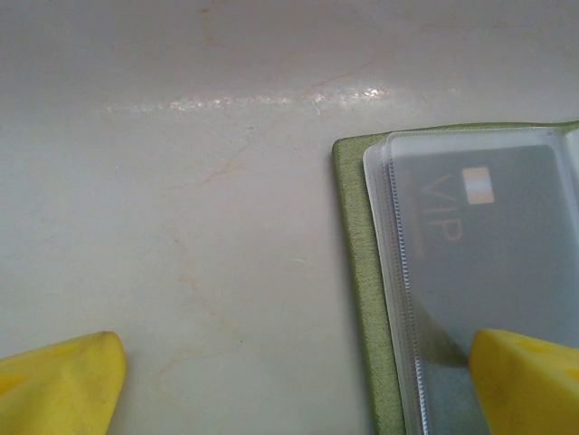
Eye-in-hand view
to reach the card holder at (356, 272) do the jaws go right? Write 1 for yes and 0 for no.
1
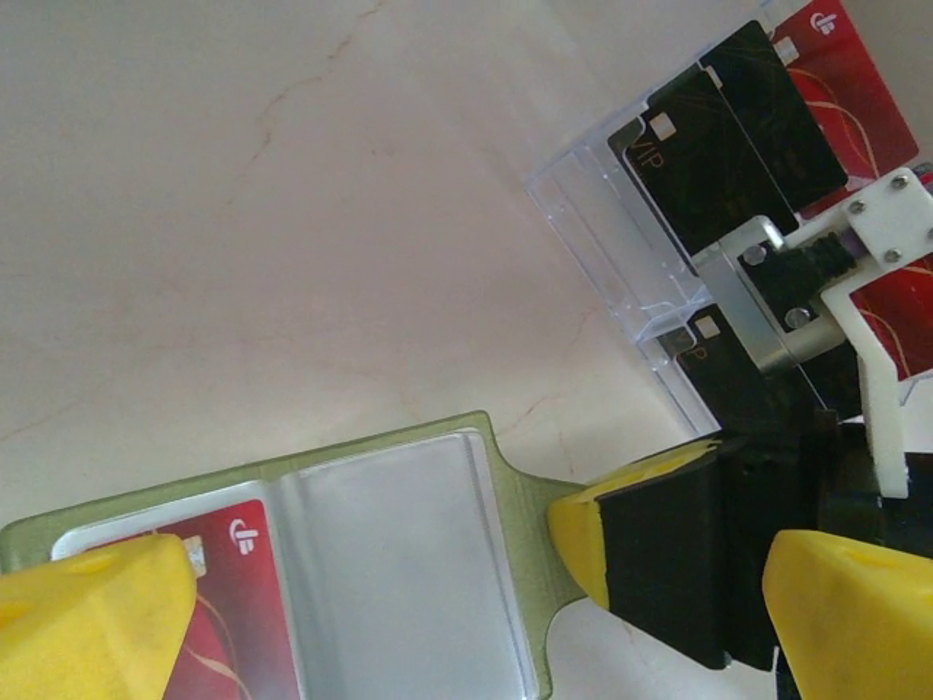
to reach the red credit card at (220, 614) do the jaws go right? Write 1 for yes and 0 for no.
0
